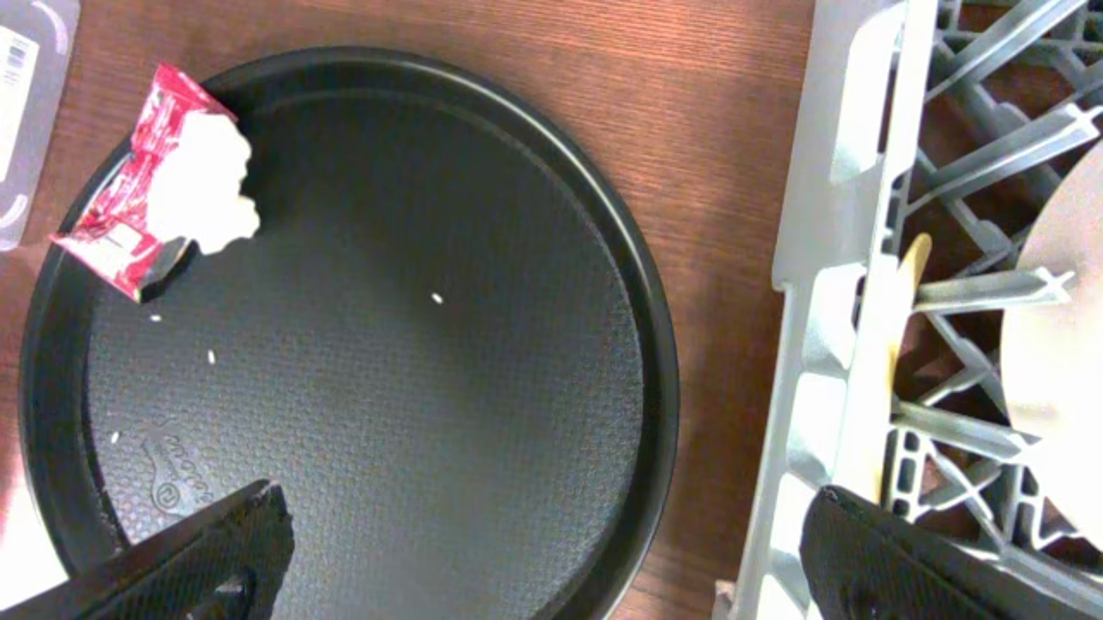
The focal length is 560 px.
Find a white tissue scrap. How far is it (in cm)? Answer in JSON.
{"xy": [200, 209], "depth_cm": 28.9}
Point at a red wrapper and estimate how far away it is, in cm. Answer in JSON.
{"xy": [131, 259], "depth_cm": 30.7}
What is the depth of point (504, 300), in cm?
29.5
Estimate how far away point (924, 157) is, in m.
0.253
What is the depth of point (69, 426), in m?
0.325
